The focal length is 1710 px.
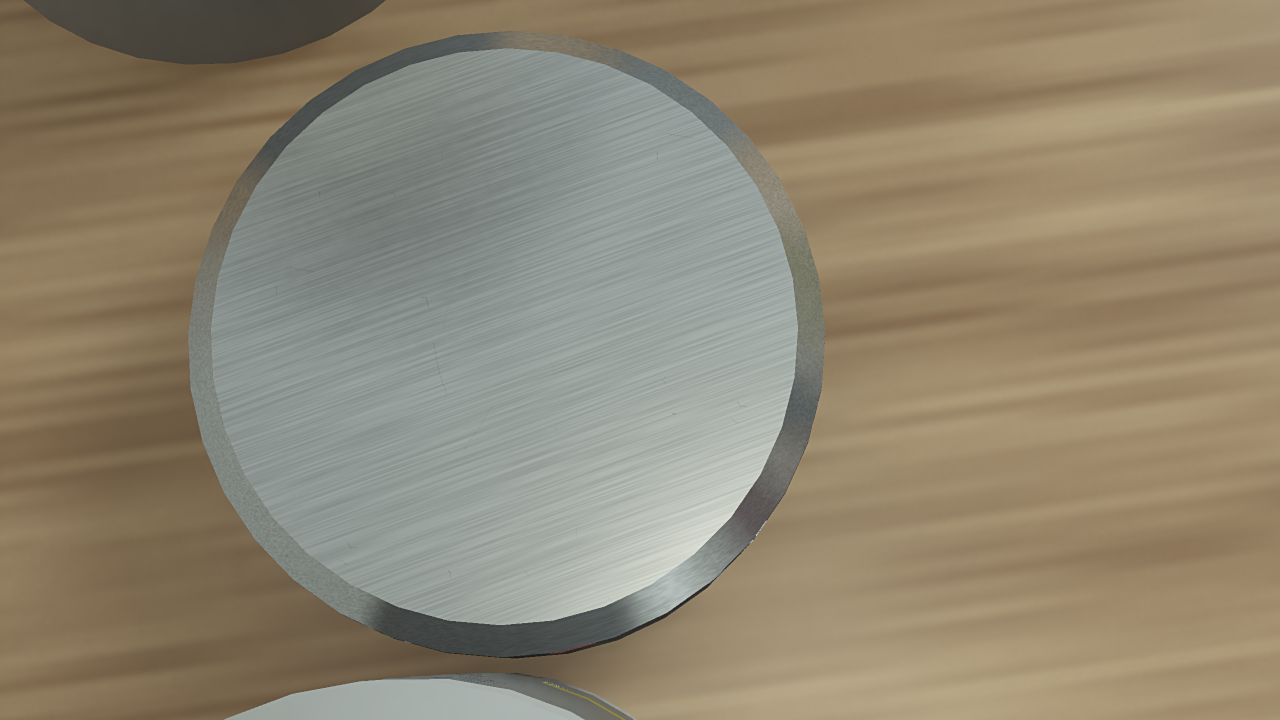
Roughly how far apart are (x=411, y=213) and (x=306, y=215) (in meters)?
0.01

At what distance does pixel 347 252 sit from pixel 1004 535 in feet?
0.34

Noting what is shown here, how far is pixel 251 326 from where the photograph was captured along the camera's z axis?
224mm

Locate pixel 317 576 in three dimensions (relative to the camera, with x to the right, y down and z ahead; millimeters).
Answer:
(-42, 28, 221)

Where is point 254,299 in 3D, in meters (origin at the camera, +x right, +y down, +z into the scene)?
(-0.051, -0.008, 0.225)

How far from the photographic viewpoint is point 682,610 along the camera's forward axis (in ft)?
0.83

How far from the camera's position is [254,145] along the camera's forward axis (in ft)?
0.87

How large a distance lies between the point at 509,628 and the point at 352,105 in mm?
73

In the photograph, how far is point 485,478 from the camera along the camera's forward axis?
221mm

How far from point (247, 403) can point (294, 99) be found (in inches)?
2.51

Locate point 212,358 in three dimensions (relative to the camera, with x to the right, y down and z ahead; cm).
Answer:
(-5.6, 0.0, 22.4)

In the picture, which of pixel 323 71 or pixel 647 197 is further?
pixel 323 71

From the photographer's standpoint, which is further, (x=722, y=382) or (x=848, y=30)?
(x=848, y=30)

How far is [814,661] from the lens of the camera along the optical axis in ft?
0.82

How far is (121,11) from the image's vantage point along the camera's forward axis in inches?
9.73

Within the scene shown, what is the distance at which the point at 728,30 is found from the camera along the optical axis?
268 millimetres

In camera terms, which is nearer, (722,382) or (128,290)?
(722,382)

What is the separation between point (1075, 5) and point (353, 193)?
0.12 meters

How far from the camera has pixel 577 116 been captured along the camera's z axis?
229mm

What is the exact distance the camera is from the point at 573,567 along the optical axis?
0.22 metres

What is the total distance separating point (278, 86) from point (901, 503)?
0.12 m
